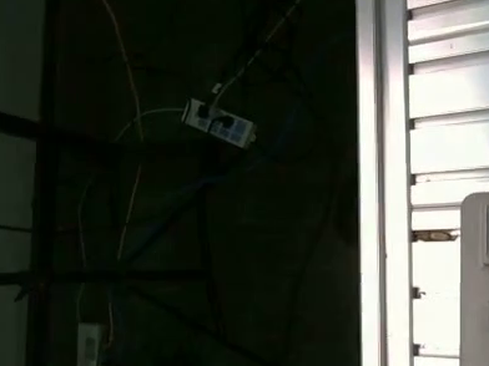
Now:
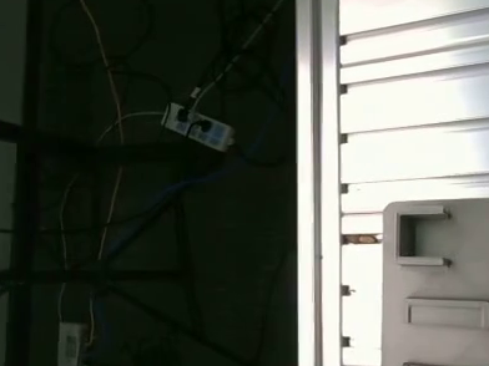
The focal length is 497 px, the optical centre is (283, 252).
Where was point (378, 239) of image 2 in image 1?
[453, 236]
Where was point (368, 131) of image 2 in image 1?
[442, 115]
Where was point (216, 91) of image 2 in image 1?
[237, 86]
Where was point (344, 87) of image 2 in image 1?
[412, 67]
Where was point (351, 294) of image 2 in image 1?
[421, 297]
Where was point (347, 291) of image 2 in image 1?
[417, 294]
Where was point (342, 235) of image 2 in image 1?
[412, 232]
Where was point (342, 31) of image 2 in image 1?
[410, 4]
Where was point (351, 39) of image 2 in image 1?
[419, 13]
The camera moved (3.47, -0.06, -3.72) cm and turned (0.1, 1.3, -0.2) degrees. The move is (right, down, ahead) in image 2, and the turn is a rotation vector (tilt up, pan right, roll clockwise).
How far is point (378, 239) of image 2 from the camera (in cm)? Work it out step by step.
Same point in image 1: (453, 236)
Lens distortion: small
Without the rotation = (453, 236) rotated by (-0.1, -1.3, 0.2) degrees = (441, 238)
Shift in x = 441 - 378 = 63 px
Pixels from centre = 441 - 283 = 158 px
Depth = (focal length · move right - pixels from centre · move ahead) / shift = (497 · 3.47 - 158 · (-3.72)) / 63 = (1724.59 - (-587.76)) / 63 = 2312.35 / 63 = 36.7 cm
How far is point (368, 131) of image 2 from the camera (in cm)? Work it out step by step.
Same point in image 1: (442, 115)
Lens distortion: small
Without the rotation = (442, 115) rotated by (-0.1, -1.3, 0.2) degrees = (430, 117)
Shift in x = 430 - 368 = 62 px
Pixels from centre = 430 - 283 = 147 px
Depth = (focal length · move right - pixels from centre · move ahead) / shift = (497 · 3.47 - 147 · (-3.72)) / 62 = (1724.59 - (-546.84)) / 62 = 2271.43 / 62 = 36.6 cm
